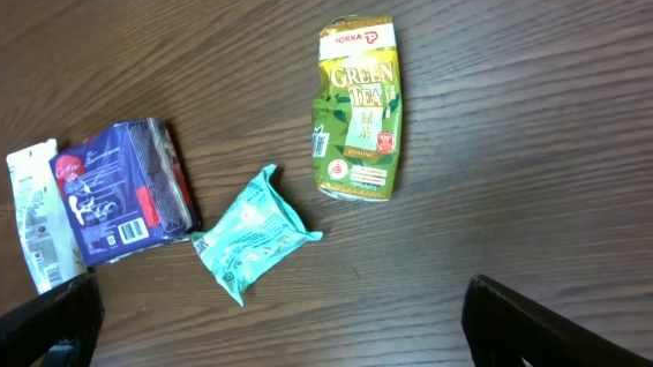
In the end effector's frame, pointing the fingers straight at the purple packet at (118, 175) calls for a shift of 0.152 metres left and 0.088 metres down.
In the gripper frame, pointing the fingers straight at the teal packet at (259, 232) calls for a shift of 0.020 metres left and 0.122 metres down.
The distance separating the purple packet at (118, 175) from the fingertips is 0.293 metres.
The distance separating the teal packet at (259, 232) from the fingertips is 0.231 metres.
